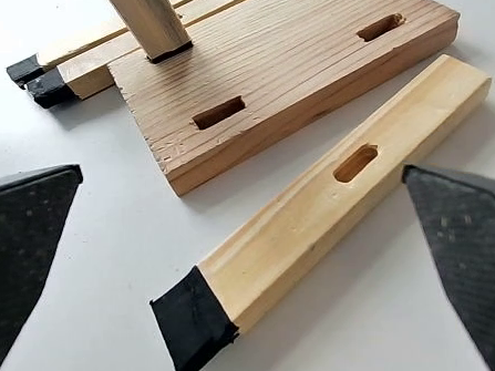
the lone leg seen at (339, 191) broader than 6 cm no
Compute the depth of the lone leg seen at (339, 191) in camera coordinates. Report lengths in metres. roughly 0.170 m
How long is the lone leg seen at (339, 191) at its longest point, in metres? roughly 0.222 m
